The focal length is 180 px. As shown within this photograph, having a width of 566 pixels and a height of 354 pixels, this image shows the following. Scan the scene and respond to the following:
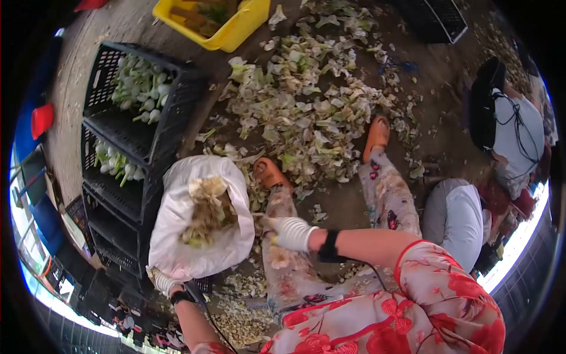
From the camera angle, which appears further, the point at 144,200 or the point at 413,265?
the point at 144,200

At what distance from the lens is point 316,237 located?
1.208 feet

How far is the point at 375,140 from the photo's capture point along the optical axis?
0.75m

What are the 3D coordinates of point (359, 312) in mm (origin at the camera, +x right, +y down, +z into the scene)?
(93, 161, 178)

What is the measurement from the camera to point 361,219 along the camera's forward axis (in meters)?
1.10

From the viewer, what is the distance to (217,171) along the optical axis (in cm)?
61.3

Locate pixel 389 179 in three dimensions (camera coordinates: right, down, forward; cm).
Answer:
(37.6, -2.9, 59.5)

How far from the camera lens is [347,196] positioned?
973mm

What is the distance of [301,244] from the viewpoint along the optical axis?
363 mm

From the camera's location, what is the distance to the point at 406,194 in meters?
0.49

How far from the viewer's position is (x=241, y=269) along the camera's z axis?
49.57 inches

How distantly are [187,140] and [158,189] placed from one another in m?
0.24

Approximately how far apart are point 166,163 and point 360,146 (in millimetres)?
858

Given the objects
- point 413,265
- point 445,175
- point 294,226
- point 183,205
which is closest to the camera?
point 413,265

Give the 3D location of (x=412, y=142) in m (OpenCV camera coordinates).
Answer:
(0.714, -0.255, 0.833)

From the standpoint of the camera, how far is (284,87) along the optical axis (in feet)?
2.00

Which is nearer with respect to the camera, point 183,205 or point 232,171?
point 183,205

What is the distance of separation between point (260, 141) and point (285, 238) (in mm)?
494

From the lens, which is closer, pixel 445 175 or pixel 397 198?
pixel 397 198

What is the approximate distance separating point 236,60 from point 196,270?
693 mm

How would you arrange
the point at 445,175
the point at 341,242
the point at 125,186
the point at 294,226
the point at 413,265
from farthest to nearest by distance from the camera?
the point at 445,175 > the point at 125,186 > the point at 294,226 > the point at 341,242 > the point at 413,265

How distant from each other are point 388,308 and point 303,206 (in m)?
0.84

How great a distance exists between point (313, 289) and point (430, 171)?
3.598 ft
